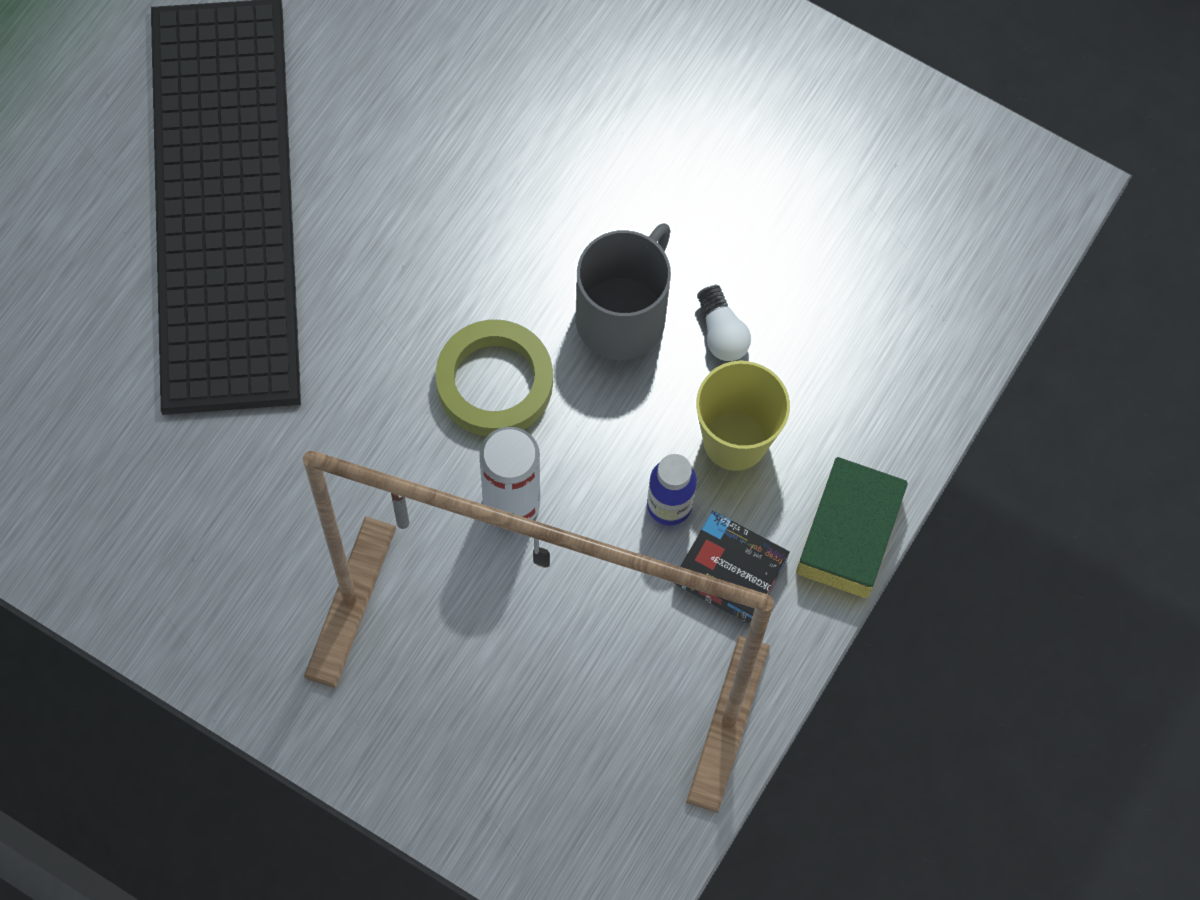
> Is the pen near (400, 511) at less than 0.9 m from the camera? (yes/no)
no
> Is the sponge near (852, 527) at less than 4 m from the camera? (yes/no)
yes
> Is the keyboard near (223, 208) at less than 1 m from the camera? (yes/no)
no
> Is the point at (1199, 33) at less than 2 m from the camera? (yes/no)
no
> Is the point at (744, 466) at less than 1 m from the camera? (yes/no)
no
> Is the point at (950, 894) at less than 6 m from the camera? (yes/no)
yes
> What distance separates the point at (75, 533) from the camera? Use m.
2.14
